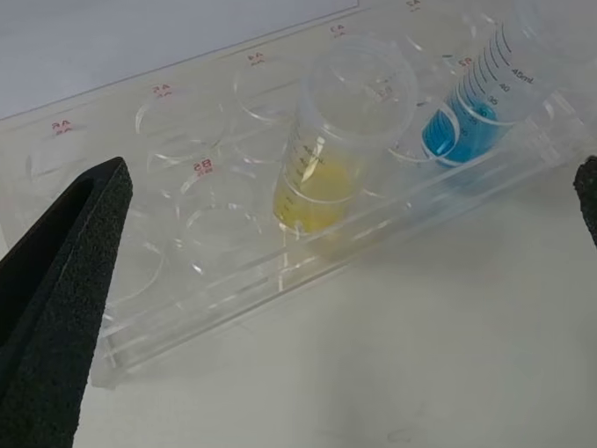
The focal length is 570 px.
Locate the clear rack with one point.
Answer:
(174,293)

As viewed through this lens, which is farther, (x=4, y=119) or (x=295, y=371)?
(x=4, y=119)

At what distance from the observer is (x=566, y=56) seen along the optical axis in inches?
6.58

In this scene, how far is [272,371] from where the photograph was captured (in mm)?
232

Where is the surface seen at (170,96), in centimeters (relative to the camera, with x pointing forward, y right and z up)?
(29.2, -6.6, 6.6)

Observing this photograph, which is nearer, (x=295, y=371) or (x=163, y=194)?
(x=295, y=371)

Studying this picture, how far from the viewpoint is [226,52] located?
12.11 inches

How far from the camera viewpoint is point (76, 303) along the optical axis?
93mm

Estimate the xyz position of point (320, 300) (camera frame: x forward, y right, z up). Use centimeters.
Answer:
(24.7, 1.0, -3.3)

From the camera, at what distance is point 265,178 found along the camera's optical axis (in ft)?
0.89

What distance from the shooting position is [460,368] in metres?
0.24

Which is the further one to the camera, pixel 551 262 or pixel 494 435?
pixel 551 262

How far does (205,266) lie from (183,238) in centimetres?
1.7

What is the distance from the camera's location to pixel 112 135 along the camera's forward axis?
27.9 centimetres

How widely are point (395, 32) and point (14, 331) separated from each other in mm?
294

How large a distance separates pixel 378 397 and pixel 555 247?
0.369 feet

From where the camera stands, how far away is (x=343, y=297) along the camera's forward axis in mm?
249

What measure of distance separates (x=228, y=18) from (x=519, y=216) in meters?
0.19
